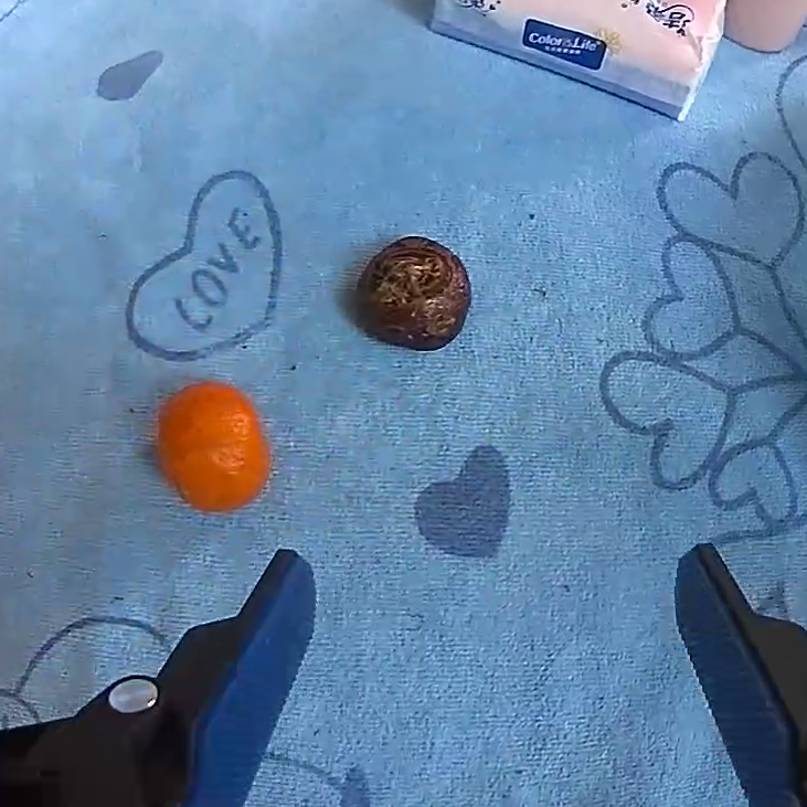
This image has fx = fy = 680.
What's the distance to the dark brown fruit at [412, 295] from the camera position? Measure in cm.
22.1 centimeters
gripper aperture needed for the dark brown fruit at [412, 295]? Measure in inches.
1.5 inches
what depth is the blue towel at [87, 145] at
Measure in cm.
24.5 centimeters
